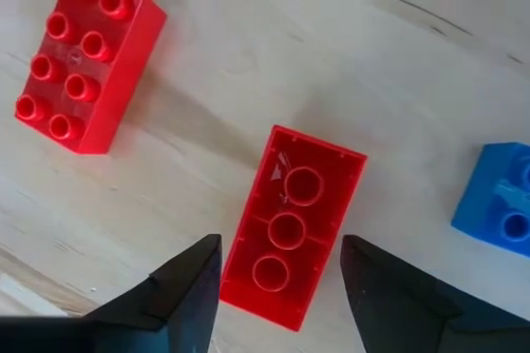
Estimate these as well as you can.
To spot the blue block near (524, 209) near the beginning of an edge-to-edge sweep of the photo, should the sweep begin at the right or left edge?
right

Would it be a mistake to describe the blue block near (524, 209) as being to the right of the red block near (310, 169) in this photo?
no

